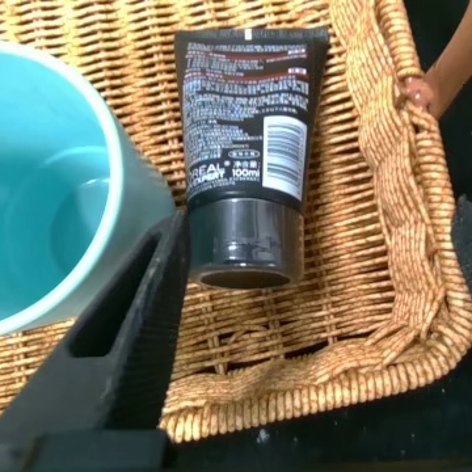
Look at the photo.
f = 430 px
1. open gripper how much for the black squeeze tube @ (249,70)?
5.3 centimeters
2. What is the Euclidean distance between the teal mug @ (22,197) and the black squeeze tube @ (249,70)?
11.1 centimeters
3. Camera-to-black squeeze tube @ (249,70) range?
18.2 centimeters
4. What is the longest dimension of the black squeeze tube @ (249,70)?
11.6 centimeters
